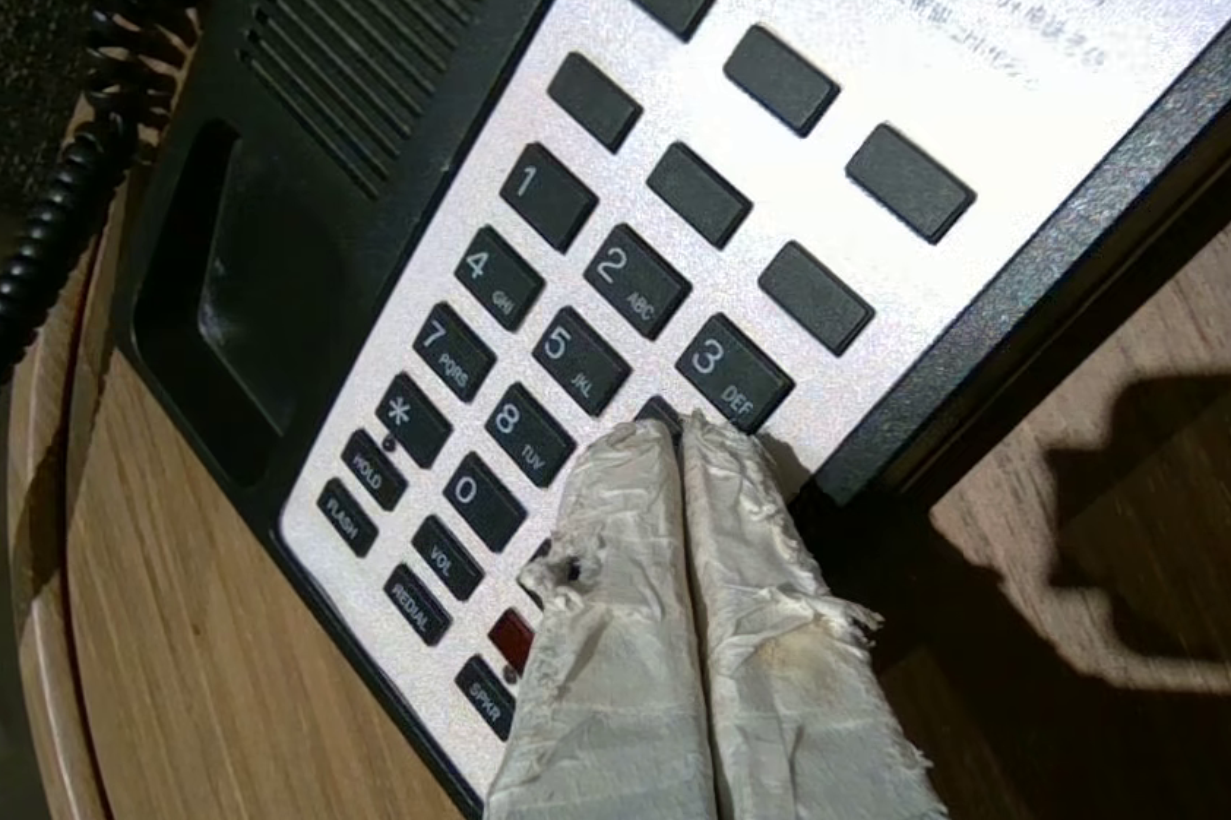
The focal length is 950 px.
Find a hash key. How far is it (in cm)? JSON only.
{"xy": [722, 363], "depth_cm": 13.0}
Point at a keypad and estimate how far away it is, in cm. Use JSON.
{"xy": [572, 352], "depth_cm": 14.3}
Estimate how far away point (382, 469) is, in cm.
17.0
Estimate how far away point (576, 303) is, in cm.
14.3
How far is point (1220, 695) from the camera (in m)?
0.14
